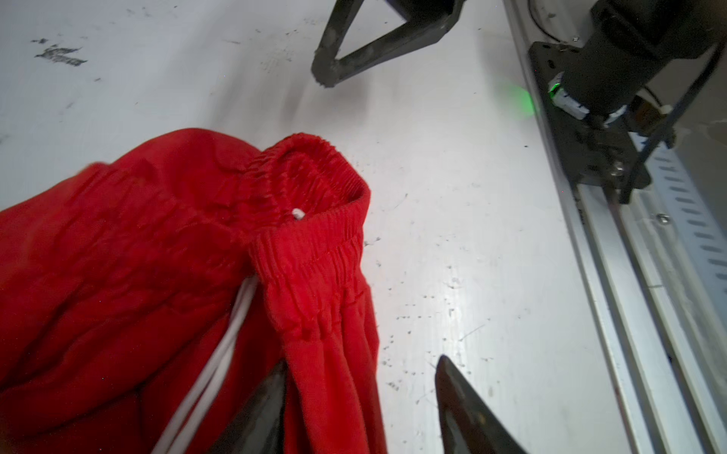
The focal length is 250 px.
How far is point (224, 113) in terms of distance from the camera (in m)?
0.23

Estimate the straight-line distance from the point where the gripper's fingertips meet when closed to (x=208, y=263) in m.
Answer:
0.07

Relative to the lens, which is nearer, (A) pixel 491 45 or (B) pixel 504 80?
(B) pixel 504 80

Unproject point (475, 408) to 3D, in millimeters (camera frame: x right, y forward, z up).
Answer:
(30, 68, -47)

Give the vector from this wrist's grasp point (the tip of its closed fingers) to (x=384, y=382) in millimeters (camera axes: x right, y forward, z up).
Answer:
(14, 54, -36)

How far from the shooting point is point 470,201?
0.21m

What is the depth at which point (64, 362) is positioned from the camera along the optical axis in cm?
8.6

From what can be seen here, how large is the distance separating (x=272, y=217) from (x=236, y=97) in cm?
16.4

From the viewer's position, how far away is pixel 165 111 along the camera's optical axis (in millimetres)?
231

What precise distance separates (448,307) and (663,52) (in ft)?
0.81

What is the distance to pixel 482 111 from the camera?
0.27 m

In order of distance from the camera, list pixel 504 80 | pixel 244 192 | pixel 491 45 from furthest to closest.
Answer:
pixel 491 45 > pixel 504 80 > pixel 244 192

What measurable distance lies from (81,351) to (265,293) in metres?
0.07

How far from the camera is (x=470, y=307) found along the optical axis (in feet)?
0.56

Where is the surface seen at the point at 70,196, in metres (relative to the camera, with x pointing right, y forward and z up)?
(-0.094, 0.082, 0.007)

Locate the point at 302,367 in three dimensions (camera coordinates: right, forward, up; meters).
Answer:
(-0.018, 0.079, -0.042)

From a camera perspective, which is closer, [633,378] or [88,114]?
[633,378]

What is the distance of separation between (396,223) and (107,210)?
6.22 inches

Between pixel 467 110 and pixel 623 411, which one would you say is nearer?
pixel 623 411

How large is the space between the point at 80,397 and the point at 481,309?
19.9 centimetres

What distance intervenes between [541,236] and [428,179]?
0.321ft

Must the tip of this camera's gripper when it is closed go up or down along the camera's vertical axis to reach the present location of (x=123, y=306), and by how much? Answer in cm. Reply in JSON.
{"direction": "up", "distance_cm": 2.1}

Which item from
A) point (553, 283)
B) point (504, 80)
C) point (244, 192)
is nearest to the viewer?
point (244, 192)

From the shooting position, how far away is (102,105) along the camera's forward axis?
0.747ft

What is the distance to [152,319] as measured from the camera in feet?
0.34

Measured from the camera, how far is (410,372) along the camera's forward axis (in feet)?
0.50

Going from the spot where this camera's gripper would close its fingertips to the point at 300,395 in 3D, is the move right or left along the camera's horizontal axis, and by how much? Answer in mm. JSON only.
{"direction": "left", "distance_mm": 18}
